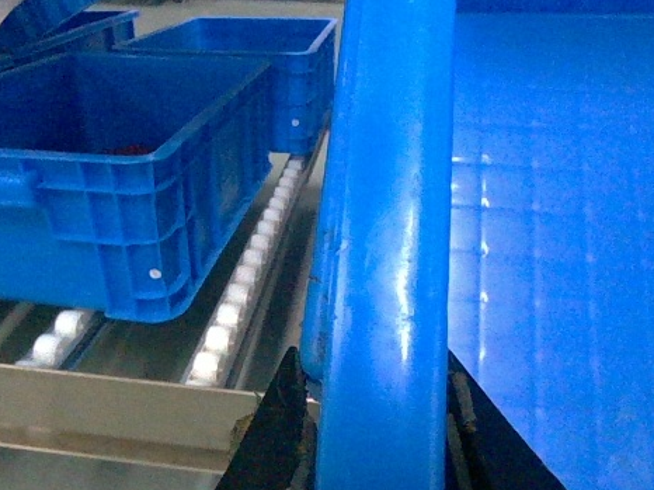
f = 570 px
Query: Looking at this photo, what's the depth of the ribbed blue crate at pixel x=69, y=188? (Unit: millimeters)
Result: 457 millimeters
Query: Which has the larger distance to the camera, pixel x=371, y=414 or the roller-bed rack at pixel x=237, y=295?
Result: the roller-bed rack at pixel x=237, y=295
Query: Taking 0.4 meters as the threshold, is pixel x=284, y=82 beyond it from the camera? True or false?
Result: true
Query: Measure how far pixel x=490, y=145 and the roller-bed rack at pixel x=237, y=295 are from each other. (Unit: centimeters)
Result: 38.5 centimeters
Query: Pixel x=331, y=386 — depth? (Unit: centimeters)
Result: 7.2 centimeters
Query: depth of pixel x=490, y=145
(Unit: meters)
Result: 0.255 meters
